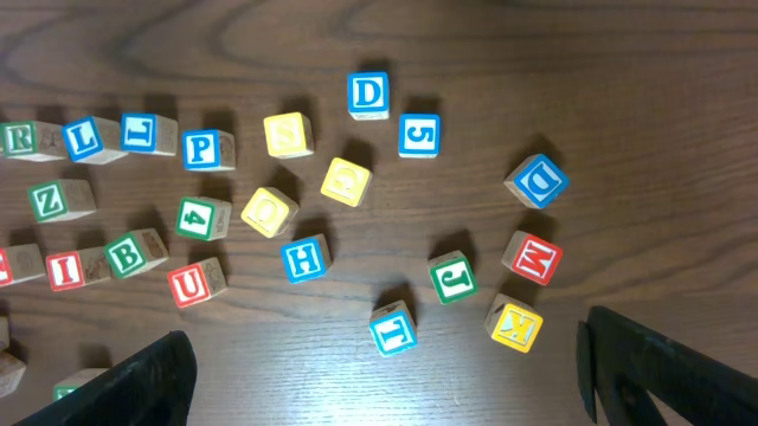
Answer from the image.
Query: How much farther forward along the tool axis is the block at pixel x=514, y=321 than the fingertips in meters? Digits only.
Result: 0.16
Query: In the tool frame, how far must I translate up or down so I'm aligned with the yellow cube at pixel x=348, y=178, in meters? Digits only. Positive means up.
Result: -0.03
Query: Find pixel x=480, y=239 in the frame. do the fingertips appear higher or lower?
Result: lower
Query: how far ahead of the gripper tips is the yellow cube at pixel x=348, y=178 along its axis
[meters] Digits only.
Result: 0.21
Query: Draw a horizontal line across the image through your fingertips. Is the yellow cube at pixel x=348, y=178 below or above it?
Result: above
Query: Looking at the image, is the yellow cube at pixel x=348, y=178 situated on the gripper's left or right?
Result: left
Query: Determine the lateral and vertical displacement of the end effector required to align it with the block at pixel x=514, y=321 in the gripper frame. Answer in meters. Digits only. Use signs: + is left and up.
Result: -0.10, -0.12
